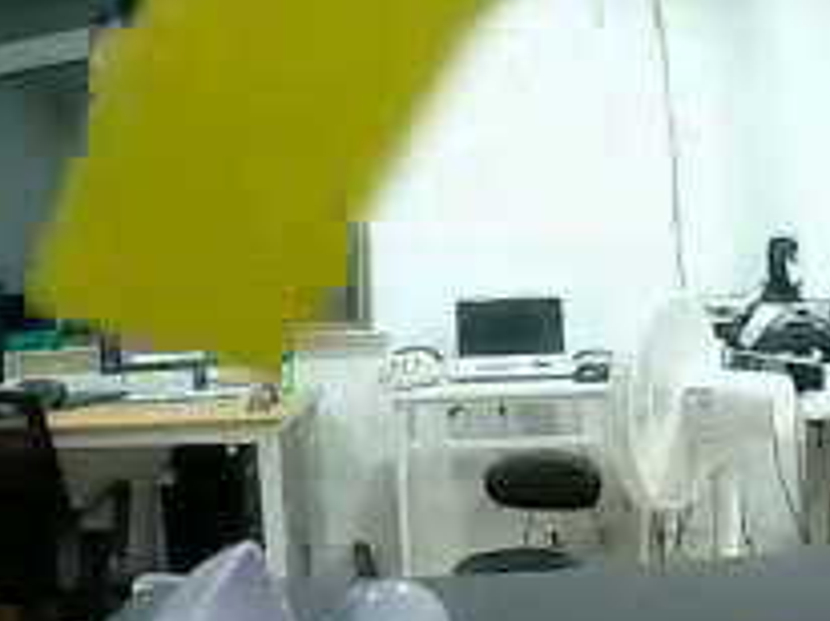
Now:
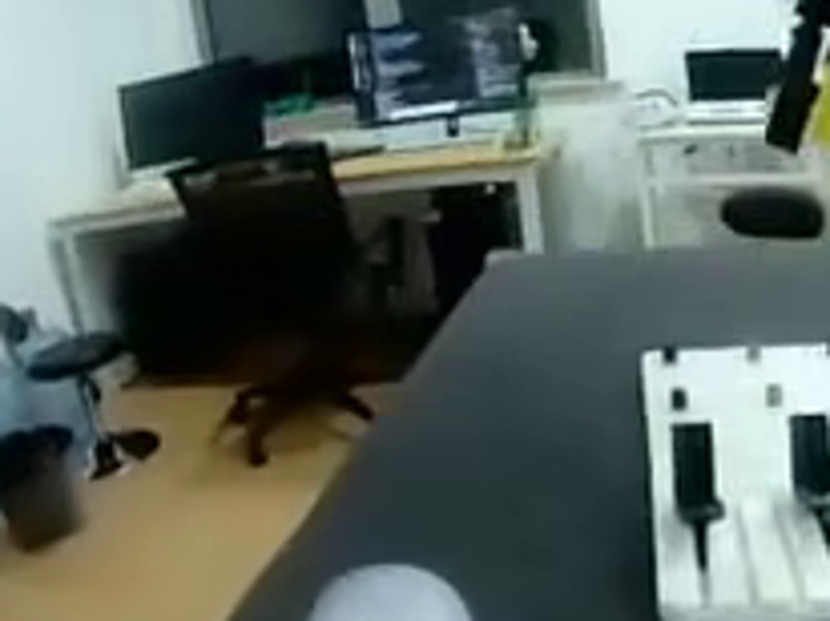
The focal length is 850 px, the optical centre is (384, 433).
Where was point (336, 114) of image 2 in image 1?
[81, 355]
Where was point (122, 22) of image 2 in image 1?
out of view
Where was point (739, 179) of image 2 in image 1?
[508, 443]
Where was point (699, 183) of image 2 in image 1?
[463, 447]
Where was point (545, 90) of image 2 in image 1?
[303, 341]
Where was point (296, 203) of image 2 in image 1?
[12, 455]
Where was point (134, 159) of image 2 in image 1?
out of view
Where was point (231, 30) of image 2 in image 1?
out of view
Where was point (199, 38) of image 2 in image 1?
out of view
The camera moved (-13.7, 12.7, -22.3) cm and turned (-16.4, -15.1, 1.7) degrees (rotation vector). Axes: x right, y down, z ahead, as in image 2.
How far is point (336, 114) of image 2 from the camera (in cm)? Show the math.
Same point in image 1: (81, 355)
Lens distortion: too large to triangulate
Depth by eye: about 300.4 cm
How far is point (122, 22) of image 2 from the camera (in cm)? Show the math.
Same point in image 1: out of view, so can't triangulate
Depth by eye: about 298.8 cm
